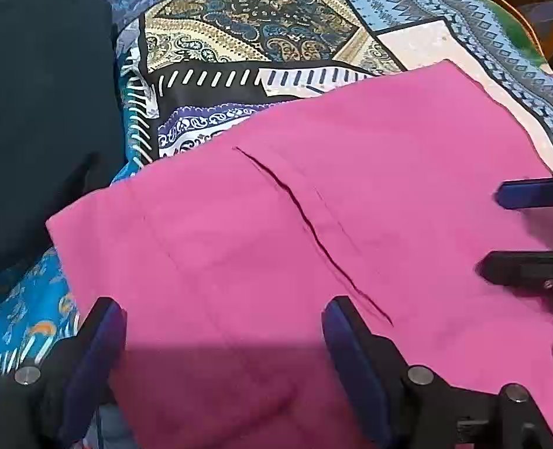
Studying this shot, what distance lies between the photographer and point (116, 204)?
13.5 centimetres

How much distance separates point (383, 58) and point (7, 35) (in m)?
0.359

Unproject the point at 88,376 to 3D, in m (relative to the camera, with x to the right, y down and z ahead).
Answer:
(-0.045, 0.038, 0.074)

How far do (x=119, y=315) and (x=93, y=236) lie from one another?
0.039 metres

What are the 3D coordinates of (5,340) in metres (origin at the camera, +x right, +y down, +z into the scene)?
(-0.166, 0.076, 0.170)

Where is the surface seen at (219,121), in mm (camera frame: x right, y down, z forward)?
(-33, -61, 207)

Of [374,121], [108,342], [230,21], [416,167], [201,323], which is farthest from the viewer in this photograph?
[230,21]

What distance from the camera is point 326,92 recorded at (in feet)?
0.768

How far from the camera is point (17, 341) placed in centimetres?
15.2

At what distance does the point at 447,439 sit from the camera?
0.057 meters

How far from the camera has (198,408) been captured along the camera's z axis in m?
0.095

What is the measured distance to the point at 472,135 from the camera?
0.232m

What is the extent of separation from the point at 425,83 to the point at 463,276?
0.183 metres

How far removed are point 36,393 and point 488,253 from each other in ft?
0.614

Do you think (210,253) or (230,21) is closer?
(210,253)

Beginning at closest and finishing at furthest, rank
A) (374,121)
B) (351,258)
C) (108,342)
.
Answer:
(108,342) < (351,258) < (374,121)

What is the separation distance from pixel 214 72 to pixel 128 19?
158 millimetres

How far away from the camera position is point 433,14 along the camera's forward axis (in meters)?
0.339

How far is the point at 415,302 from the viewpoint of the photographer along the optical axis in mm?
135

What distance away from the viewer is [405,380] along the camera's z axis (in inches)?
2.97

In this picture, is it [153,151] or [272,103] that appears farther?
[272,103]

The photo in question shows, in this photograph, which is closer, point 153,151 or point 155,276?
point 155,276

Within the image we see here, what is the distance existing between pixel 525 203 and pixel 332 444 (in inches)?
7.45
